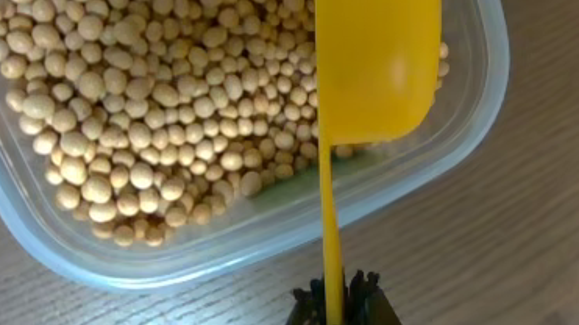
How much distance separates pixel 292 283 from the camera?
0.767 feet

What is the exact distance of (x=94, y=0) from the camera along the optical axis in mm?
152

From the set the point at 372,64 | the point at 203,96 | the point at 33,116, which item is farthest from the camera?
the point at 203,96

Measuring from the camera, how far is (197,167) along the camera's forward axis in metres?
0.17

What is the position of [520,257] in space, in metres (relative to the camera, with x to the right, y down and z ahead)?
(0.120, 0.049, 0.256)

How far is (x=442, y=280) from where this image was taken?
248mm

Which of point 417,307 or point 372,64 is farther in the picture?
point 417,307

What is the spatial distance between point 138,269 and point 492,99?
4.76 inches

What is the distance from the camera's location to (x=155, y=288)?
0.15m

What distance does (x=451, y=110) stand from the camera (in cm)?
17.0

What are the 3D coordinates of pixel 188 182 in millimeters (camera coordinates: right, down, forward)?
(-33, 6, 171)

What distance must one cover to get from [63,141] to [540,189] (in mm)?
221

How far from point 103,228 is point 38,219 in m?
0.02

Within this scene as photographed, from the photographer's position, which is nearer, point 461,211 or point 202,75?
point 202,75

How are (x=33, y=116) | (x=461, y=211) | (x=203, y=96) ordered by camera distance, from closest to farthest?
(x=33, y=116), (x=203, y=96), (x=461, y=211)

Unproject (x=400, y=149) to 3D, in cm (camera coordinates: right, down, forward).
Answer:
(3.8, -0.5, 17.2)

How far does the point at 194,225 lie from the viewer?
16.3 cm

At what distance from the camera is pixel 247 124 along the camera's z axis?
0.573ft

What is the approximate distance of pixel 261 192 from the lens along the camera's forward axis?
17.4 centimetres

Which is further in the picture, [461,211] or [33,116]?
[461,211]

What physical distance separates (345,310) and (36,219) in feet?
0.31

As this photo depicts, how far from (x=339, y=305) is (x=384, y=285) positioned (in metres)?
0.16

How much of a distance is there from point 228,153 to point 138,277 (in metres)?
0.05
